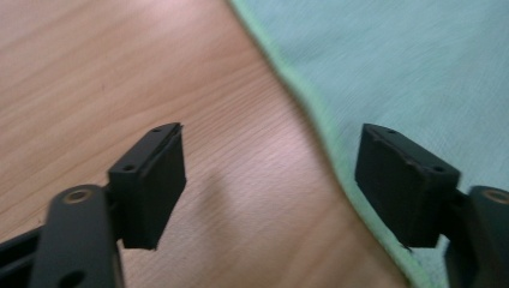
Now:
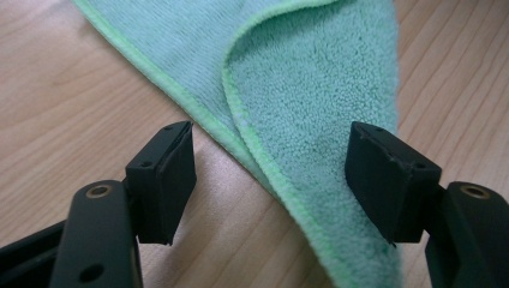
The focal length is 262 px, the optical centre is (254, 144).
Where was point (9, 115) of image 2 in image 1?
[218, 51]
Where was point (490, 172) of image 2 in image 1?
out of view
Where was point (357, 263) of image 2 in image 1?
out of view
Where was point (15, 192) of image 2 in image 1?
[223, 105]
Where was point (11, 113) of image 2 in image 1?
[219, 50]
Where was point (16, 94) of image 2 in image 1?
[222, 36]
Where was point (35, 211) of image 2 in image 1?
[238, 120]
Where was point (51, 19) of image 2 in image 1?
out of view
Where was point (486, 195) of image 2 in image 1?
on the gripper
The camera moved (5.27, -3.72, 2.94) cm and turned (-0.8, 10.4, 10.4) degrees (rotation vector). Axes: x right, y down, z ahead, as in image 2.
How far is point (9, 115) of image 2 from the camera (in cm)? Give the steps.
Same point in image 1: (218, 51)
Lens distortion: small
With the camera's turn undone = (218, 51) rotated by (0.8, -10.4, -10.4) degrees = (150, 55)
Parallax in x = 150 − 9 = 141 px
Pixels from centre = 150 − 254 = -104 px
Depth = (focal length × move right − pixels from centre × move ahead) ÷ parallax = (262 × 5.27 − (-104) × 2.94) ÷ 141 = (1380.74 − (-305.76)) ÷ 141 = 1686.5 ÷ 141 = 12.0 cm
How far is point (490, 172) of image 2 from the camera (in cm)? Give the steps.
Same point in image 1: out of view, so can't triangulate
Depth ≈ 11.4 cm
